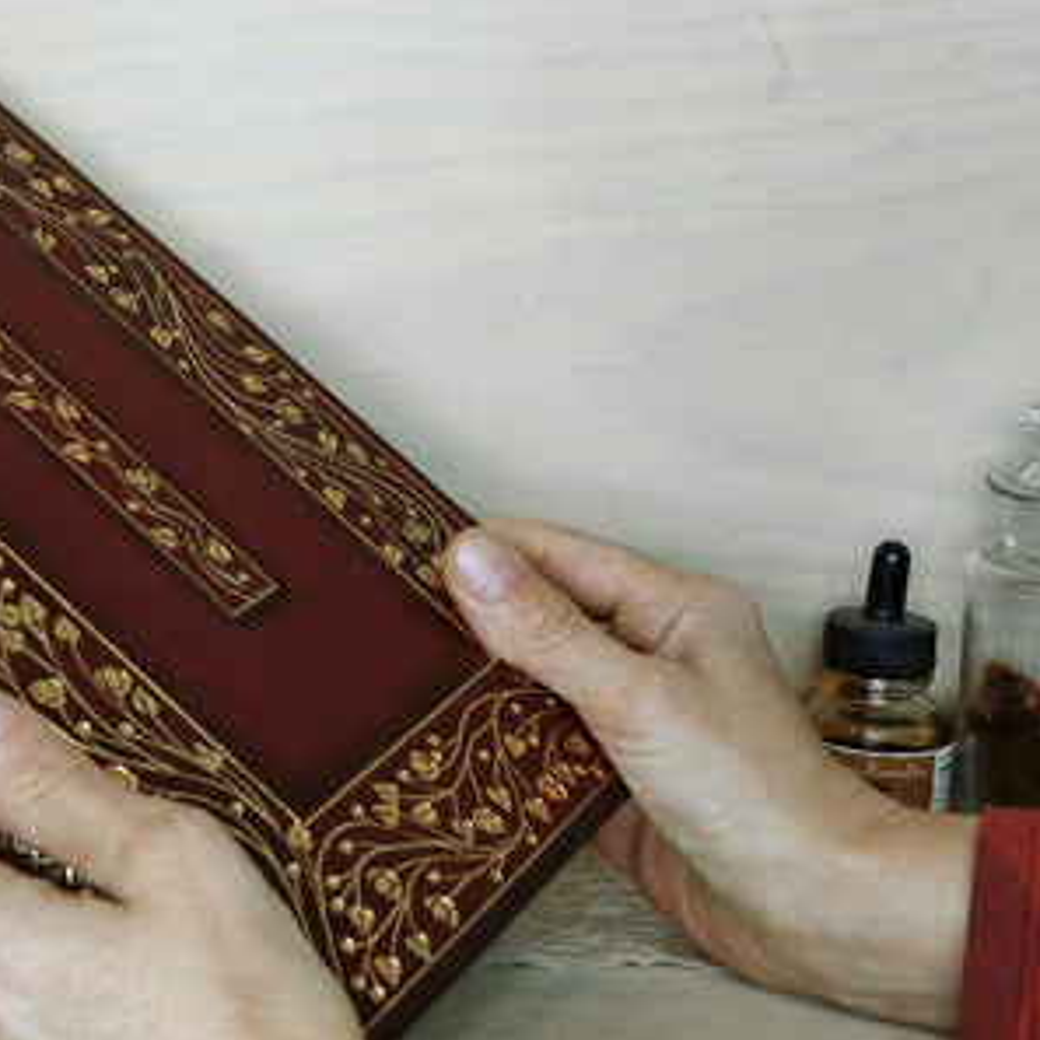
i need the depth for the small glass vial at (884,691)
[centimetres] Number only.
83.9
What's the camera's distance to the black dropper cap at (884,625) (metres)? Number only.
0.828
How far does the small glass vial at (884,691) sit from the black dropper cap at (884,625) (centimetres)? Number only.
2.0
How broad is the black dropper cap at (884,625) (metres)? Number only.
0.026
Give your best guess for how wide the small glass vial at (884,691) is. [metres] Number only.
0.032
